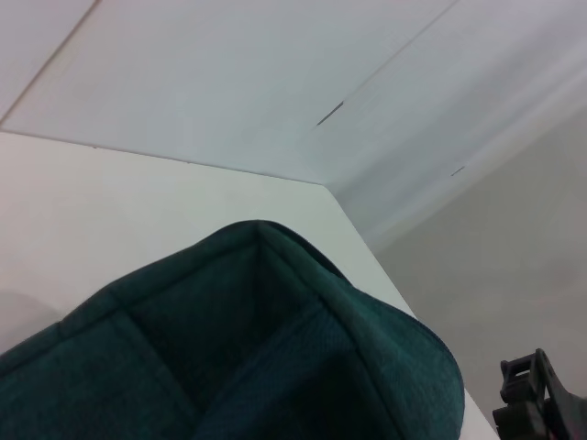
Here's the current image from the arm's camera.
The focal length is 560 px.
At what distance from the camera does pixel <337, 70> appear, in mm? Pixel <337, 70> has a depth from the camera of 606 mm.
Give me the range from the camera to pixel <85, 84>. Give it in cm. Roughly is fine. Pixel <85, 84> has a depth from the camera of 42 cm.
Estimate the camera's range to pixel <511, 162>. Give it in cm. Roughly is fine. Pixel <511, 162> has a depth from the camera of 165 cm.
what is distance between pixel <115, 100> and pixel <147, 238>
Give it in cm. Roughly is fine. Straight-line distance, pixel <115, 100> to pixel <147, 238>: 12 cm.
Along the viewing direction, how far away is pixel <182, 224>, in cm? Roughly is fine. Pixel <182, 224> sits 54 cm from the camera.
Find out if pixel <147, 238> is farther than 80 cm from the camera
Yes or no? No.
